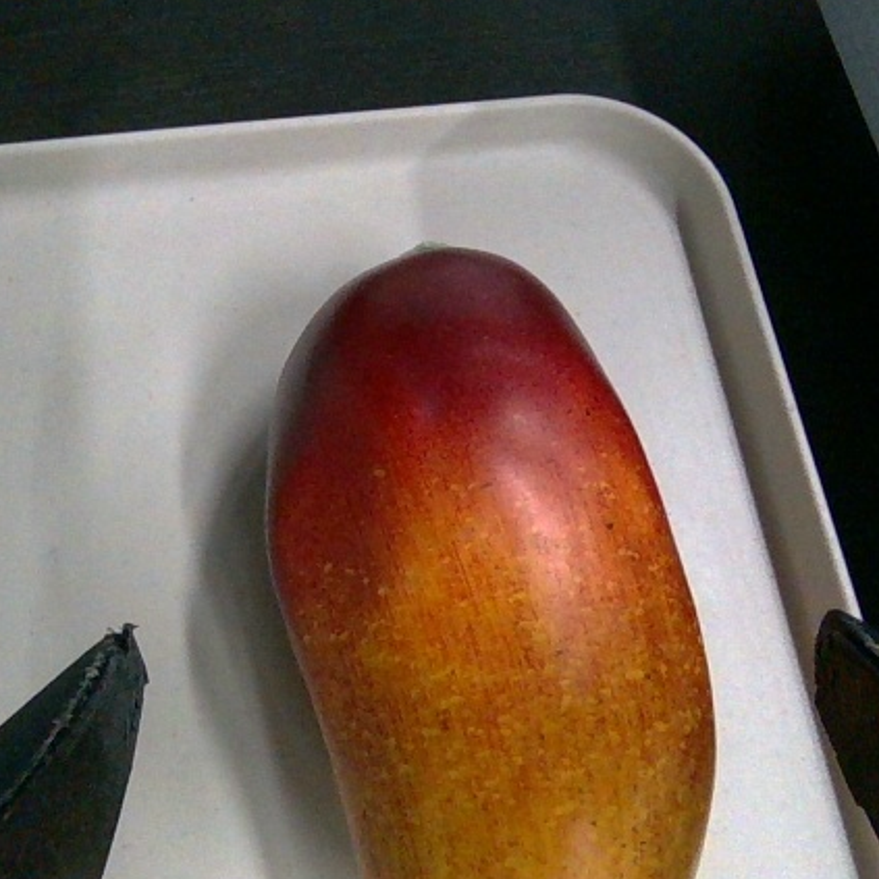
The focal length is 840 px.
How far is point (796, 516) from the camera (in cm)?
15.9
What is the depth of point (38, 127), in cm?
20.5
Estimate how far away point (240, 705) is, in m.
0.156
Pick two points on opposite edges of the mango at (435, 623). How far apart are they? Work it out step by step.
Real span ≈ 5.5 cm
Opposite edges: (300, 663), (676, 552)
Span in the image = √((676 - 300)² + (663 - 552)²) = 392 px
